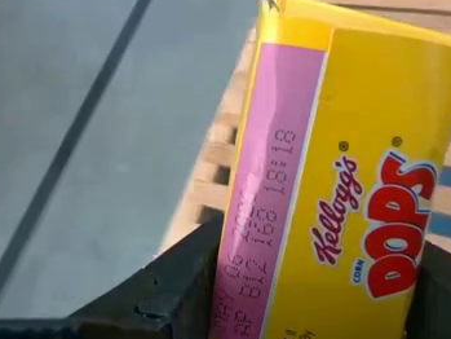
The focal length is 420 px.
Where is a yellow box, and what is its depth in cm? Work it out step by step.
Location: (363, 79)
Opposite edges: (231, 175), (429, 209)
Size in pixels = √((429 − 231)² + (209 − 175)²) = 201 px
True size ≈ 3.6 cm
Distance from the camera = focal length × true size / size in pixels = 420 × 3.6 / 201 = 7.5 cm
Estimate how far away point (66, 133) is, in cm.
171.7
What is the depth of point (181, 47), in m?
1.734
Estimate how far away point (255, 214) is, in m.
0.076
